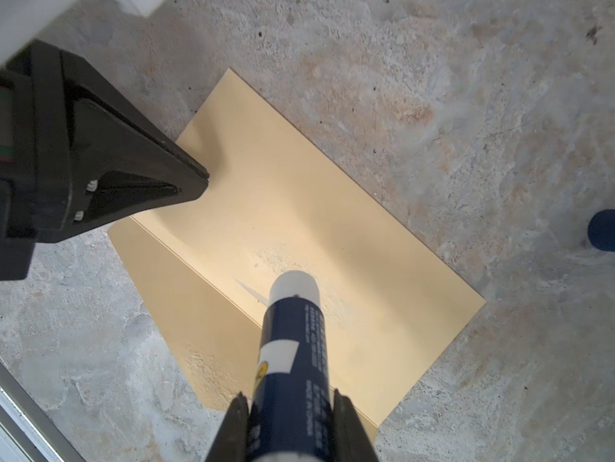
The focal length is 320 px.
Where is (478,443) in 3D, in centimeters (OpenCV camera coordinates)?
(12.0, 14.0, 22.6)

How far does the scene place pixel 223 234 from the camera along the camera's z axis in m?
0.21

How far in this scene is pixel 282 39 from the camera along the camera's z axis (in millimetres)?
200

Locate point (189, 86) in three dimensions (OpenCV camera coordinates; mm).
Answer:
(-76, -86, 200)

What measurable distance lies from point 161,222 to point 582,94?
0.28 metres

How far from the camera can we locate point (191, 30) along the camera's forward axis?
198 mm

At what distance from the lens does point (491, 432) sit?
0.23 meters

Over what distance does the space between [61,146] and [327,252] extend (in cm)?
15.0

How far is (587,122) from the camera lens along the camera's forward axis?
21.2cm

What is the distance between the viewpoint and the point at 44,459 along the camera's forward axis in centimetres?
21.3

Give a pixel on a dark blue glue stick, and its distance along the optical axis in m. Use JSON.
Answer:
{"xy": [293, 347], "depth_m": 0.100}

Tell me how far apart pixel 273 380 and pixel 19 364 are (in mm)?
229

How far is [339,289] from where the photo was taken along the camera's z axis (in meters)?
0.21

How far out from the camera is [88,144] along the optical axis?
0.364 ft

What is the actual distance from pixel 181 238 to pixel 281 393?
146 millimetres

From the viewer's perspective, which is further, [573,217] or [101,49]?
[573,217]
